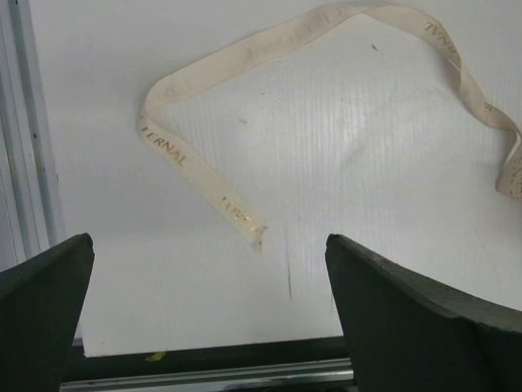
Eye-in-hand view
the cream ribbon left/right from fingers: right by 4.4 centimeters
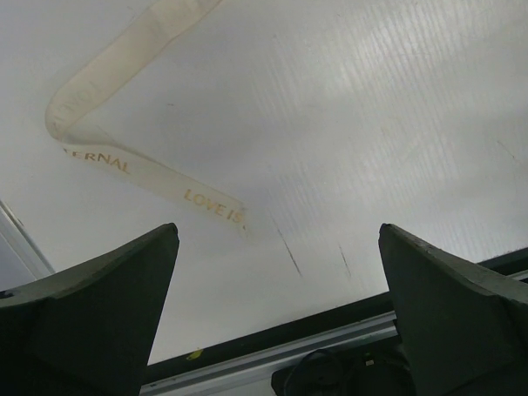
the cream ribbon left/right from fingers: left by 6.4 centimeters
